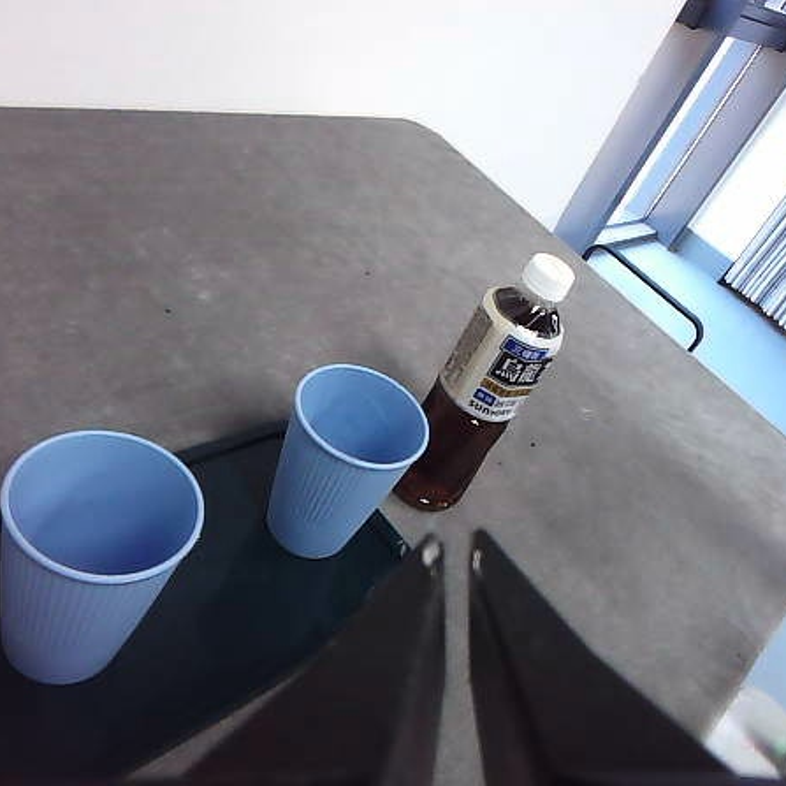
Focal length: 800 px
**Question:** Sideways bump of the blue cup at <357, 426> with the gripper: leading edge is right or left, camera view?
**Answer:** left

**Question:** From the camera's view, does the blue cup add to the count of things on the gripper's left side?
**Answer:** yes

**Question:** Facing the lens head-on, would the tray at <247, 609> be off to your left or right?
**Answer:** right

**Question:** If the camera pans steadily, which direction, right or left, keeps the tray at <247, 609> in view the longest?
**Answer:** left

